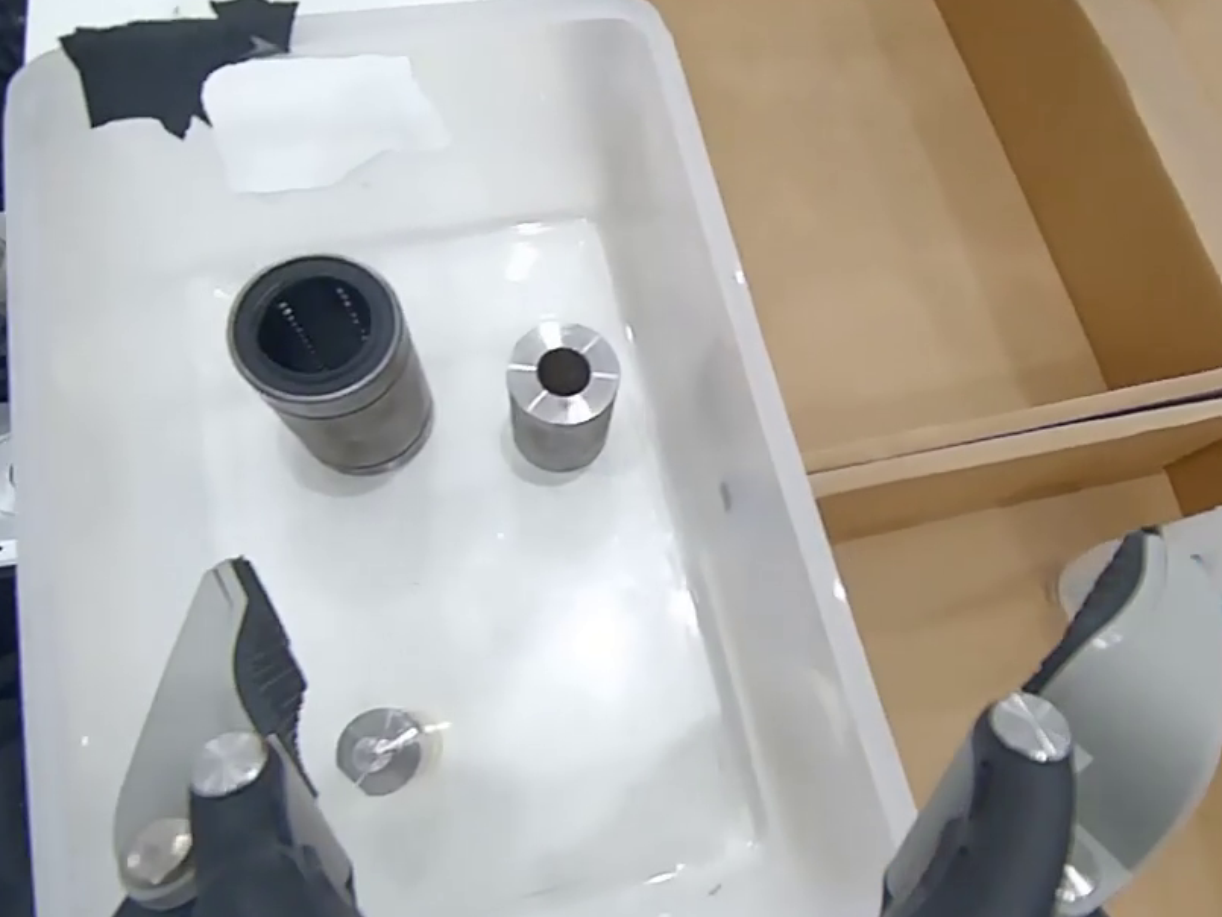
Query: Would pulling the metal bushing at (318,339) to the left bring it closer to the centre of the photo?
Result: no
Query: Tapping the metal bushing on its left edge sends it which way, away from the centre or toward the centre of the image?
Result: toward the centre
